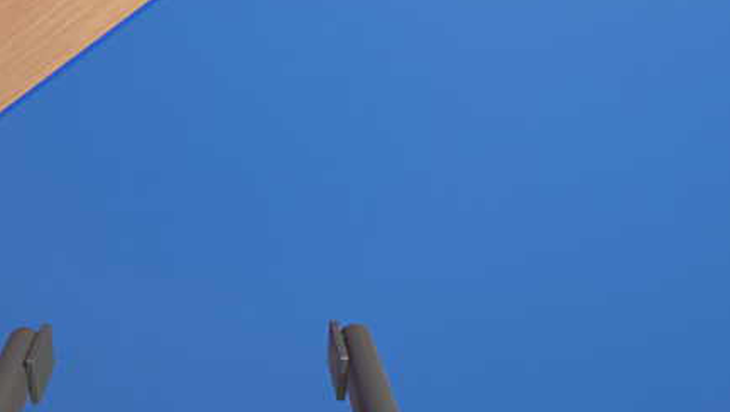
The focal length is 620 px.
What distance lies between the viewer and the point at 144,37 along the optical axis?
0.176 meters

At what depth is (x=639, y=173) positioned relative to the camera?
0.752 ft

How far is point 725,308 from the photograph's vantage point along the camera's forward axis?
259 millimetres

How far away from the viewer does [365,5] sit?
187 millimetres

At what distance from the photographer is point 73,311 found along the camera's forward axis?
0.683 ft

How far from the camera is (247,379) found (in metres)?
0.234

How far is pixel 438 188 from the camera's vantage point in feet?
0.712
